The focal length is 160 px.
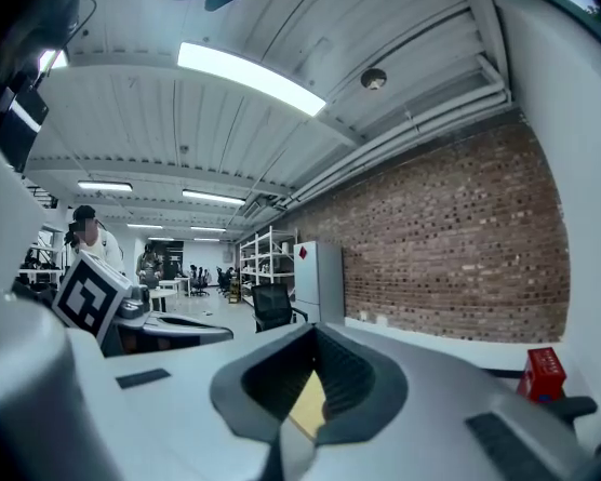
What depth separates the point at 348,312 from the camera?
7.364ft

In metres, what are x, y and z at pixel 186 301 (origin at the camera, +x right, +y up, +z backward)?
(-3.691, -1.911, -4.589)

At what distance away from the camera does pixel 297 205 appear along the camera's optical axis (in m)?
3.580

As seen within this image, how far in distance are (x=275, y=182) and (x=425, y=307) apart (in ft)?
10.448

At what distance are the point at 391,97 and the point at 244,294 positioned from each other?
18.341 ft

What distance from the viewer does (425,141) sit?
137.3 cm

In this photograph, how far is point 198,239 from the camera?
516.1cm

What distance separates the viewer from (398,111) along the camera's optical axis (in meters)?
1.386

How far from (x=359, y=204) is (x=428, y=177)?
982 millimetres

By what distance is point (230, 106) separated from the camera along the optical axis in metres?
1.412

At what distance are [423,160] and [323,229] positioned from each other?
6.040 ft

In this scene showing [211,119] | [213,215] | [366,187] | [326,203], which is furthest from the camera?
[213,215]

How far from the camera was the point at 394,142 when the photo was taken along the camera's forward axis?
1446 mm

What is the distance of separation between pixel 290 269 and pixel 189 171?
9.016 ft

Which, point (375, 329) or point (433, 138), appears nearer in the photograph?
point (433, 138)

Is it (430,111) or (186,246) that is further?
(186,246)

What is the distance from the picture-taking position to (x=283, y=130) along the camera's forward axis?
5.999 feet

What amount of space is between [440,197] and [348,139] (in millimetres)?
1236

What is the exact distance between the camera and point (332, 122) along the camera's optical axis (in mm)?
1592

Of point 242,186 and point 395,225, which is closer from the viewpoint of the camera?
point 395,225

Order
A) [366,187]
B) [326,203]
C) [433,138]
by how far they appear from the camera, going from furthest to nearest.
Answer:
[326,203], [366,187], [433,138]

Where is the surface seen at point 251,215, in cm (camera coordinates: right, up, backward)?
(-129.8, 65.1, -423.2)

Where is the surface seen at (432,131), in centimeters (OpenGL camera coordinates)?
(135.1, 116.1, -119.7)
